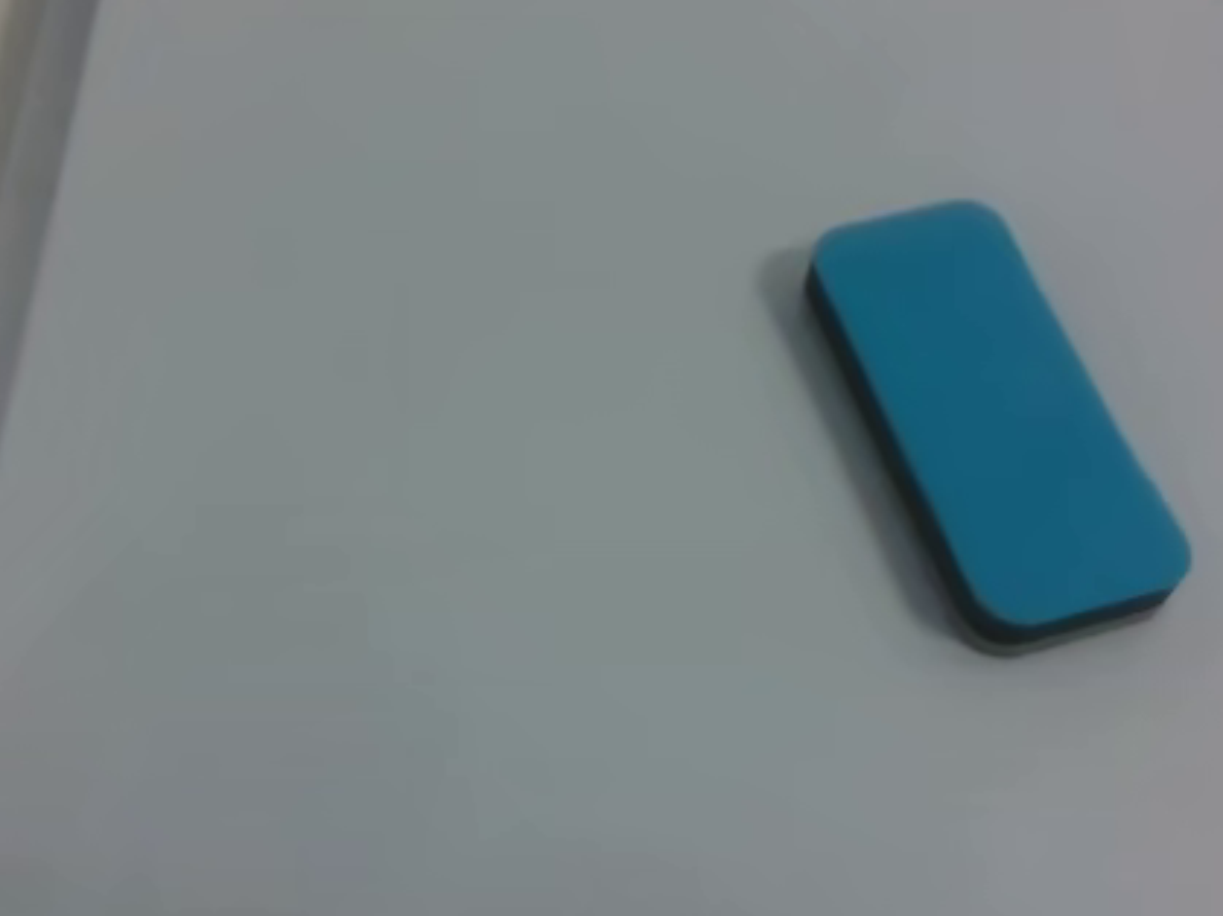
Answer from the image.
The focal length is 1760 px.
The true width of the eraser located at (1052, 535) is five centimetres.
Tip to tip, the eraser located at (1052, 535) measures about eleven centimetres.
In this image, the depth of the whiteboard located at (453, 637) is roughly thirty-eight centimetres.
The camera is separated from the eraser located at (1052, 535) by thirty-eight centimetres.
